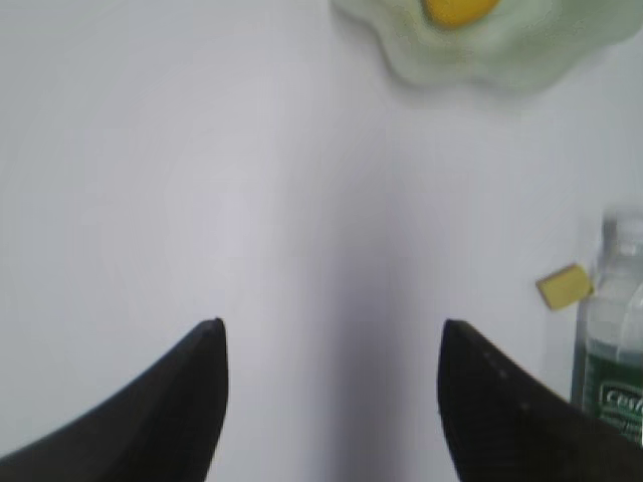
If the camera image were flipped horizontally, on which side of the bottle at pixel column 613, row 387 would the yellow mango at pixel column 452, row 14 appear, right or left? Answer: Right
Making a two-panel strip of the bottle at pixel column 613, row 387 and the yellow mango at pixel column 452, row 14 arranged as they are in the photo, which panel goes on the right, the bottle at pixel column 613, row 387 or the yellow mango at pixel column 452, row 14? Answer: The bottle
